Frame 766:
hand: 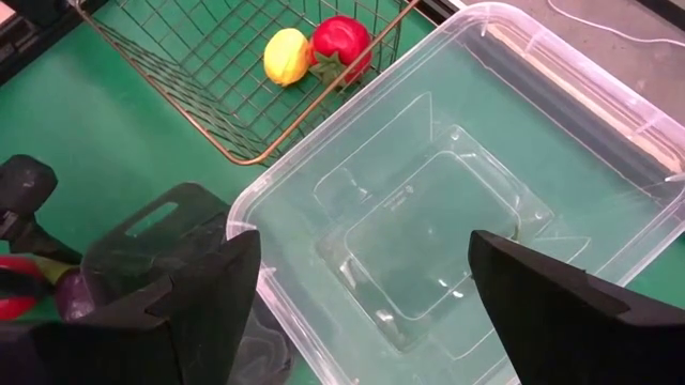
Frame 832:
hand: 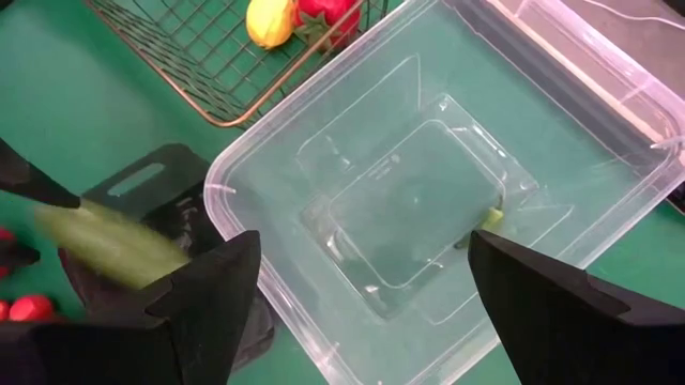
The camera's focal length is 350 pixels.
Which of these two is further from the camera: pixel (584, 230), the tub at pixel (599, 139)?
The tub at pixel (599, 139).
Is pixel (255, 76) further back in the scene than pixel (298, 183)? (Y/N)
Y.
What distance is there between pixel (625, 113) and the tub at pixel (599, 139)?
About 5.5 inches.
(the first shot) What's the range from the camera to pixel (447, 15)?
About 15.8 inches.
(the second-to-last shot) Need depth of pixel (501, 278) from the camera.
About 3.6 inches.
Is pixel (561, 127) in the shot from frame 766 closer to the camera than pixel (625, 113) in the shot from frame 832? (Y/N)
N.
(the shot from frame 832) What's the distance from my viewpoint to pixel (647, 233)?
About 12.7 inches.
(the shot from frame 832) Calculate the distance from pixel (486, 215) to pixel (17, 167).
About 14.3 inches.
